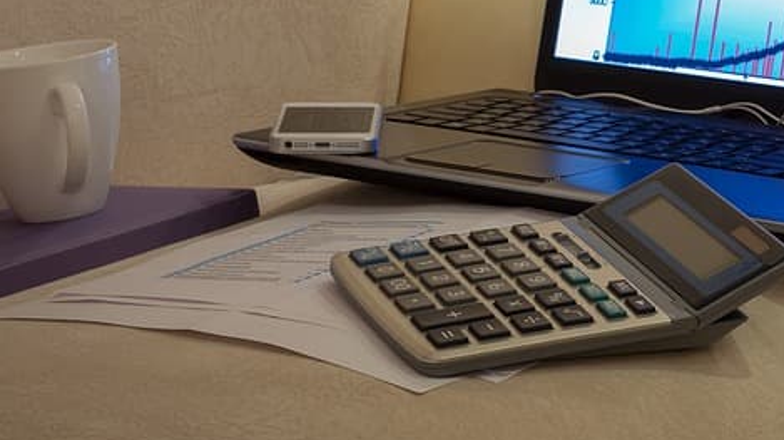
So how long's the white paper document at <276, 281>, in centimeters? Roughly 27.2 cm.
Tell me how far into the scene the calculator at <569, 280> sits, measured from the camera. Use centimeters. The calculator at <569, 280> sits about 140.1 cm away.
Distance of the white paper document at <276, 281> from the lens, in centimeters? The depth is 143.6 cm.
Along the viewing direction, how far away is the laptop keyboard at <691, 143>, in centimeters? 166.9 cm from the camera.
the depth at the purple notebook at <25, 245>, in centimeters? It's 153.4 cm away.
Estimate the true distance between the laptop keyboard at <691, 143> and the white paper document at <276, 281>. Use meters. Estimated: 0.315 m.
